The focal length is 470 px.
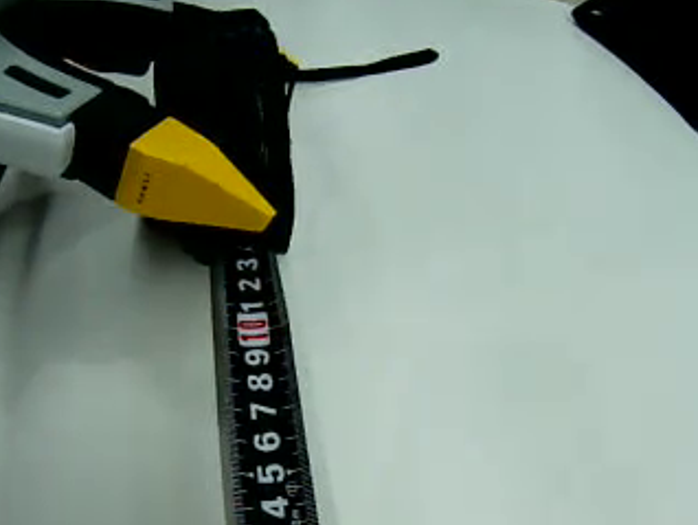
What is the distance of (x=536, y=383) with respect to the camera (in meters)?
0.157

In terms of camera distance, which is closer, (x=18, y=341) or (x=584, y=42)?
(x=18, y=341)

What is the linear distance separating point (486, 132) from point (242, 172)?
14.8 centimetres

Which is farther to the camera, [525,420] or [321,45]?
[321,45]

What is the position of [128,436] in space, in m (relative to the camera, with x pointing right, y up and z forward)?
(-0.075, -0.056, 0.137)

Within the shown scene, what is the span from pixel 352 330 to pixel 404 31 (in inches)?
11.02

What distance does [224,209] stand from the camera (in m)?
0.146

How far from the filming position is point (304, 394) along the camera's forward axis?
0.150 meters

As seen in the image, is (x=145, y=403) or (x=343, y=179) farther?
(x=343, y=179)

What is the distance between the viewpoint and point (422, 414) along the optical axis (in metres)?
0.148

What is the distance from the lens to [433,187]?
216 mm

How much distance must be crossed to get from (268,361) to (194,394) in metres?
0.033

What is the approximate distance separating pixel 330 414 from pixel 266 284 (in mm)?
51

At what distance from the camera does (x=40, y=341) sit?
0.522 ft

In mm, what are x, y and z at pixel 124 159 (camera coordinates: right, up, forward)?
(-66, 35, 129)

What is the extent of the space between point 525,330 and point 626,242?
8.9 cm

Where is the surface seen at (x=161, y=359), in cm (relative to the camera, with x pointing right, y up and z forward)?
(-6.8, -3.3, 15.6)

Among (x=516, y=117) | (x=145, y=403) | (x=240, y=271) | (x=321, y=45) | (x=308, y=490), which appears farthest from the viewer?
(x=321, y=45)

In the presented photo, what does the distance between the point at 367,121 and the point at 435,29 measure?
168 millimetres

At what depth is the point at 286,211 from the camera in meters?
0.176

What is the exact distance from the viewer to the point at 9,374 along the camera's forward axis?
0.489 ft

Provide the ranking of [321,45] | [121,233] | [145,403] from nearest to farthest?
1. [145,403]
2. [121,233]
3. [321,45]

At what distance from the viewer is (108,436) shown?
13.6cm
